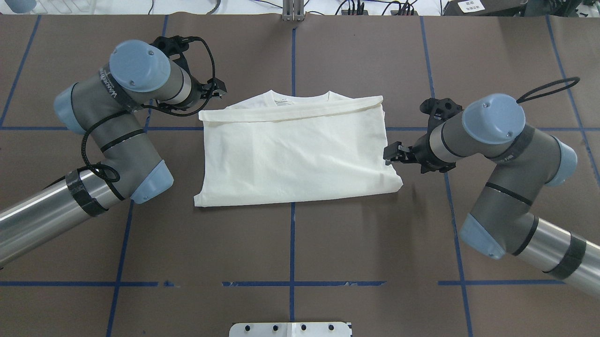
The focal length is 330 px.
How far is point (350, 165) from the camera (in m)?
0.837
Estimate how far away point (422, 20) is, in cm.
103.7
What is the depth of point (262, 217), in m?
0.814
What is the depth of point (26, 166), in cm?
85.2
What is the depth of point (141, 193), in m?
0.544
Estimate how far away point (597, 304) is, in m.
0.754
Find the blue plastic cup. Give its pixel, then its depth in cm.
(18, 6), 107.7 cm
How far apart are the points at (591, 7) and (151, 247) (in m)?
1.664
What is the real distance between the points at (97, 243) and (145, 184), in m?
0.367
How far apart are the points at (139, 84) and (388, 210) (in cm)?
61.2
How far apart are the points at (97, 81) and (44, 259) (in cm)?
51.7
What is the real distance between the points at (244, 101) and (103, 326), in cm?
63.3
